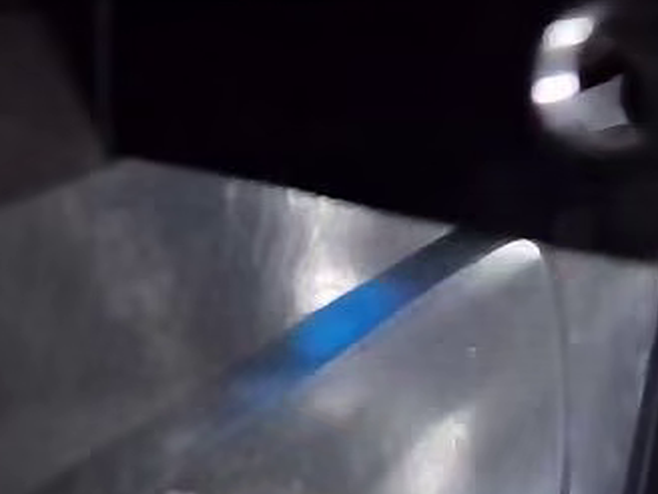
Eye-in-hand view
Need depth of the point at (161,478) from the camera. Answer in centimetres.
9.5 centimetres or so.
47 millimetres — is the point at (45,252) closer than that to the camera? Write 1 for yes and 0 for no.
0
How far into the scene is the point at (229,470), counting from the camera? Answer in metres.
I'd estimate 0.103 metres.
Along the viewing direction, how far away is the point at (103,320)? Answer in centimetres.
I'd estimate 8.3 centimetres.
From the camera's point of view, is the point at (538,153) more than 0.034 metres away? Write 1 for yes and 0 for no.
1
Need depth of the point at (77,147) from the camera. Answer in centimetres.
Roughly 7.5 centimetres.
